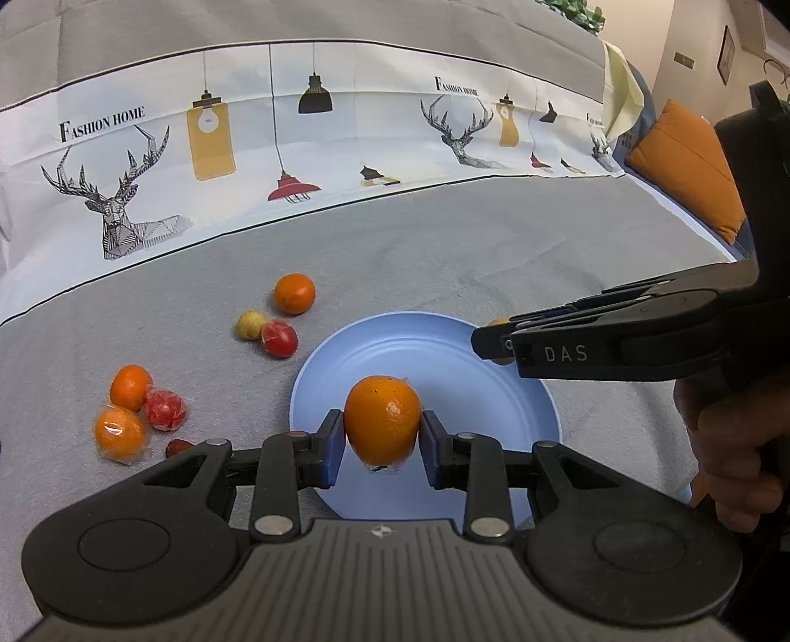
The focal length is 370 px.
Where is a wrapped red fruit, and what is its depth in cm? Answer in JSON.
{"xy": [166, 408], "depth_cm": 22.4}
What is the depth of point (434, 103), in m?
0.594
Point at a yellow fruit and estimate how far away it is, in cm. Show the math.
Location: (250, 324)
Endpoints: (243, 340), (255, 310)
Apparent span = √((255 − 243)² + (340 − 310)²) = 32 px
True span ≈ 2.8 cm
Depth = focal length × true span ÷ apparent span = 370 × 2.8 ÷ 32 = 32.4 cm
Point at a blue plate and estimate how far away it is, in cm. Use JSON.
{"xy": [444, 360], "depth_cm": 31.4}
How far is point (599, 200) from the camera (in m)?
0.695
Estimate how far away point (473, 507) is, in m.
0.066
